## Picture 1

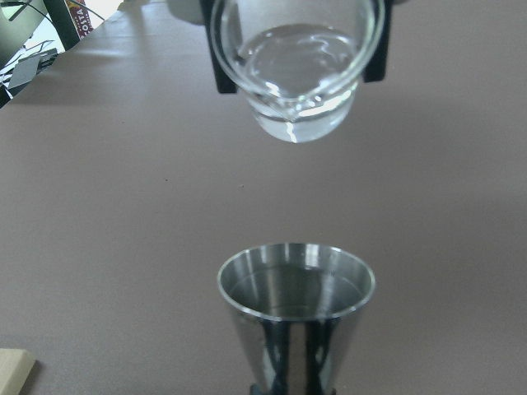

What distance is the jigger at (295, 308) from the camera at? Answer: 0.142 m
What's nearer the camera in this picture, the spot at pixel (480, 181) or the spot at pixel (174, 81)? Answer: The spot at pixel (480, 181)
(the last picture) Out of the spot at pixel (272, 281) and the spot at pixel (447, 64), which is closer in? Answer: The spot at pixel (272, 281)
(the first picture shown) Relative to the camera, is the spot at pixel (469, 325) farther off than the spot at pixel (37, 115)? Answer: No
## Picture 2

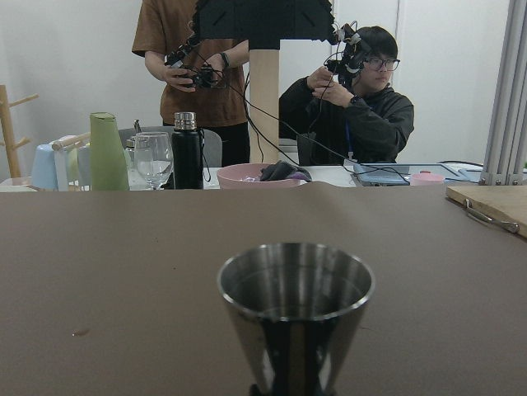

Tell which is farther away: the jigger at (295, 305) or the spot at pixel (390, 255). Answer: The spot at pixel (390, 255)
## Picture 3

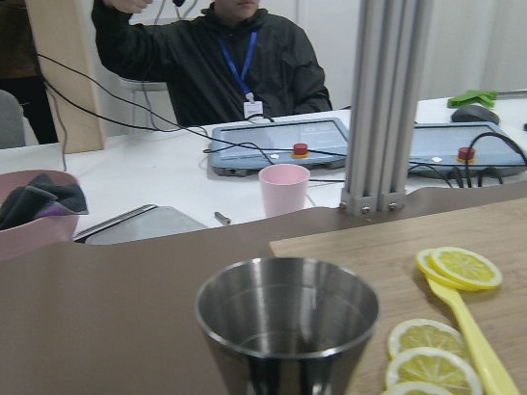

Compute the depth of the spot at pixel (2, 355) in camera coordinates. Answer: 0.341 m
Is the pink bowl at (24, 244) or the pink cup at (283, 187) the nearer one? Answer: The pink bowl
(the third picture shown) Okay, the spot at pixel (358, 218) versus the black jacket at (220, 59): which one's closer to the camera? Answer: The spot at pixel (358, 218)
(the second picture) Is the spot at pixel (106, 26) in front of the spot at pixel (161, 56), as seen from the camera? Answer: No
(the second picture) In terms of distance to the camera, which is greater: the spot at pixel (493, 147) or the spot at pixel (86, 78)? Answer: The spot at pixel (86, 78)
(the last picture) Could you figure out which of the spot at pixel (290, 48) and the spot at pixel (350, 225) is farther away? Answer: The spot at pixel (290, 48)
